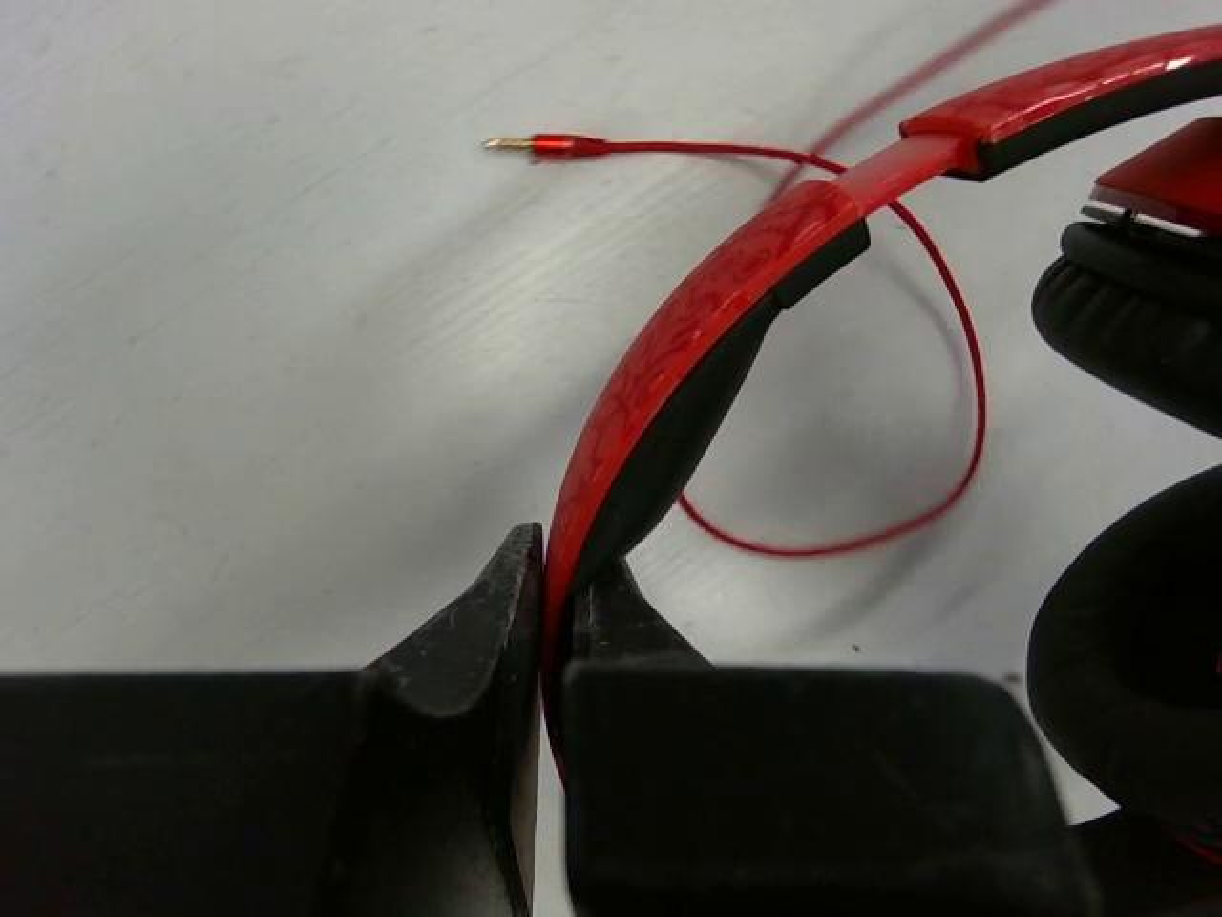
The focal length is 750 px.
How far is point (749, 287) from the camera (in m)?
0.100
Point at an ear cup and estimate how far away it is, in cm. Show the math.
Location: (1127, 306)
Endpoints: (1123, 390), (1148, 237)
Apparent size = sqrt((1148 - 1123)**2 + (390 - 237)**2) = 155 px
Real size ~ 2.2 cm
Distance from the camera = focal length * real size / apparent size = 750 * 2.2 / 155 = 10.6 cm
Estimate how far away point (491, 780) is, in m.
0.068
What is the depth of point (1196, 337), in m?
0.103
